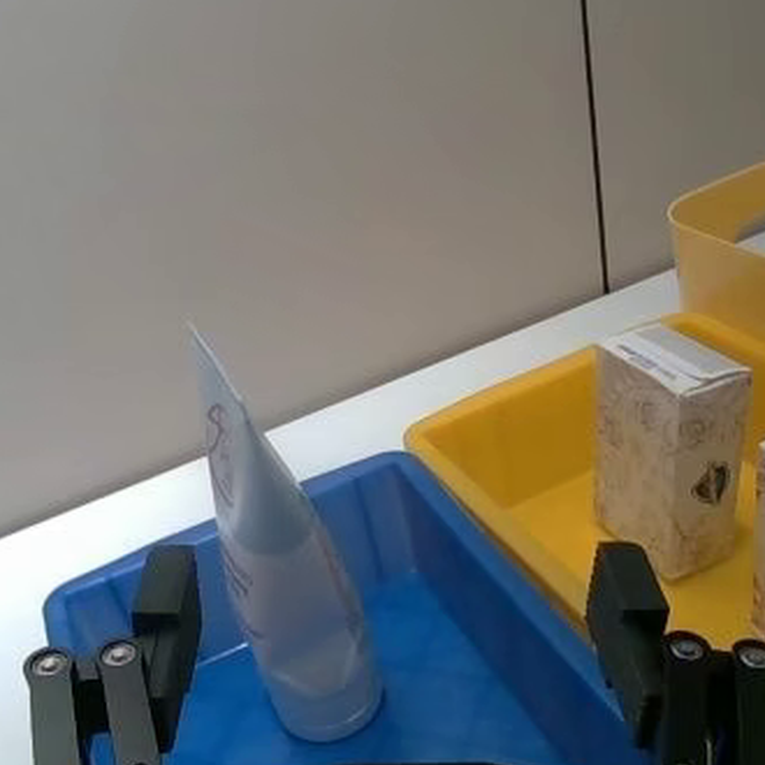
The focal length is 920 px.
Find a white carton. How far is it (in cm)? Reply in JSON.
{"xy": [671, 397], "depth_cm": 36.6}
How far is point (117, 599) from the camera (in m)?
0.408
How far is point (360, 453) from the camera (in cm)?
55.9
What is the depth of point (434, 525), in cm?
39.8
